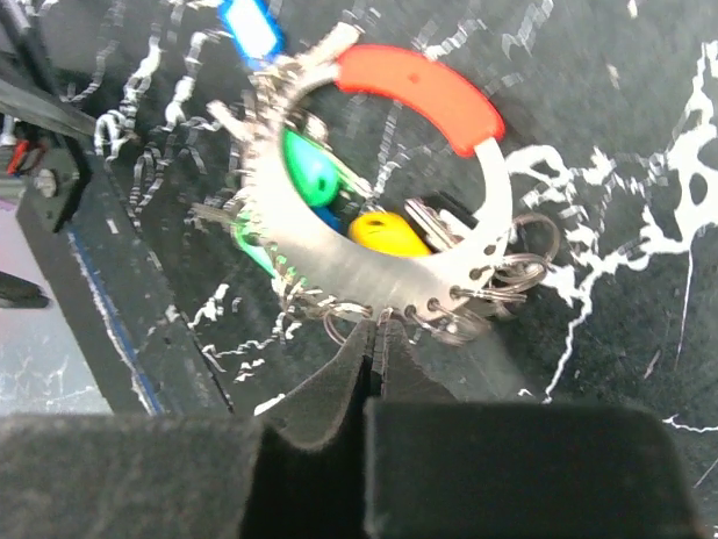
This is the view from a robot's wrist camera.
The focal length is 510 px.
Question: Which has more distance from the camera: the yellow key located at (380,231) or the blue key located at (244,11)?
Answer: the blue key

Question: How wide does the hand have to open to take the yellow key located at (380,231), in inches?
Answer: about 0.6 inches

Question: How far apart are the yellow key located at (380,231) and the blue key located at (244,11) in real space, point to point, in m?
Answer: about 0.125 metres

